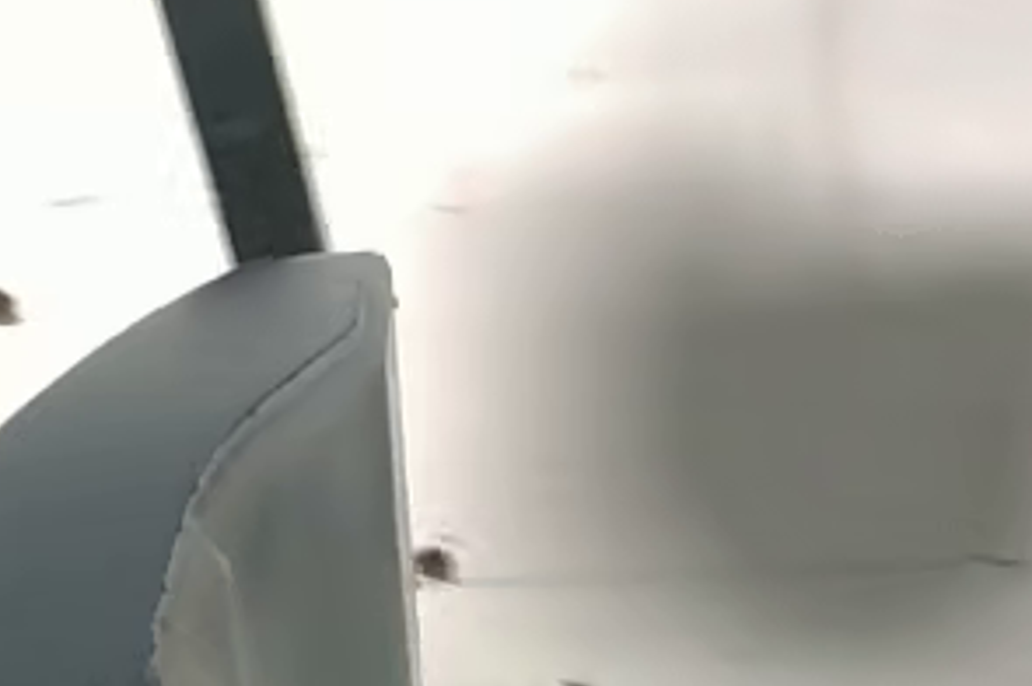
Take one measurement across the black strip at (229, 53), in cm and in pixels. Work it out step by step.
Physical size: about 1.7 cm
Edges: (179, 66), (270, 43)
Apparent size = sqrt((270 - 179)^2 + (66 - 43)^2) = 94 px
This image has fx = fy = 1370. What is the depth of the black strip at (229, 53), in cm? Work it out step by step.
Distance = focal length * physical size / apparent size = 1370 * 1.7 / 94 = 24.8 cm
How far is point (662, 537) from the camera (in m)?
0.270
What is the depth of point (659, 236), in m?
0.241
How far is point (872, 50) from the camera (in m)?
0.219
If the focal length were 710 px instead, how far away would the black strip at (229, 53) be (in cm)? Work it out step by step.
Distance = focal length * physical size / apparent size = 710 * 1.7 / 94 = 12.8 cm
